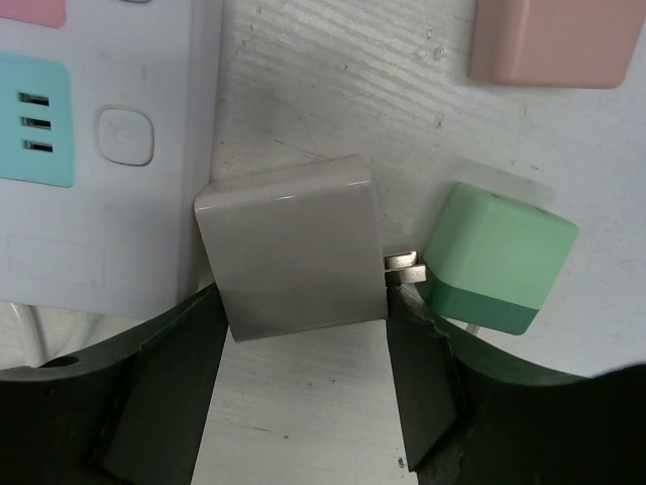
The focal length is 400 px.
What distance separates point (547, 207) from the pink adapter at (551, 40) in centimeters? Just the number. 6.6
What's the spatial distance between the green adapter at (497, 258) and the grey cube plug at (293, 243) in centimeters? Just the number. 6.8
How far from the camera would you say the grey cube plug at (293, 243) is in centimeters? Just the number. 12.6
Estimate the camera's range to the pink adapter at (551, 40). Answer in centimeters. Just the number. 10.8
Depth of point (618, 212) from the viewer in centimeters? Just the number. 15.5
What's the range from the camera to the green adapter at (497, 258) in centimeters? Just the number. 13.2
